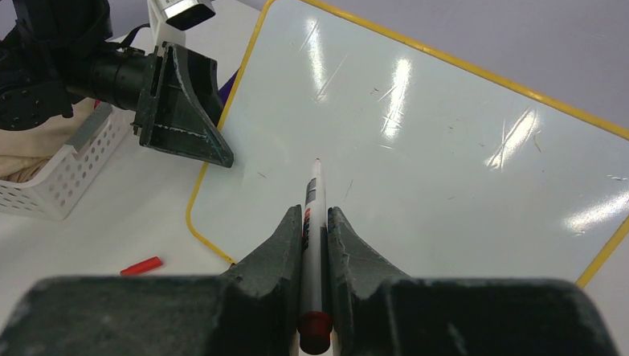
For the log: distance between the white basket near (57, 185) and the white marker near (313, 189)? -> Roughly 14.7 inches.
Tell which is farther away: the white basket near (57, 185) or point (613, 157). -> The white basket near (57, 185).
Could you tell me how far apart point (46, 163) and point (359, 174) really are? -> Roughly 14.9 inches.
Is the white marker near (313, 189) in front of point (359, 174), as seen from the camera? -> Yes.
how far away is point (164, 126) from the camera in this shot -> Roughly 13.2 inches.
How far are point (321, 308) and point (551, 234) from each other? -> Roughly 9.5 inches.
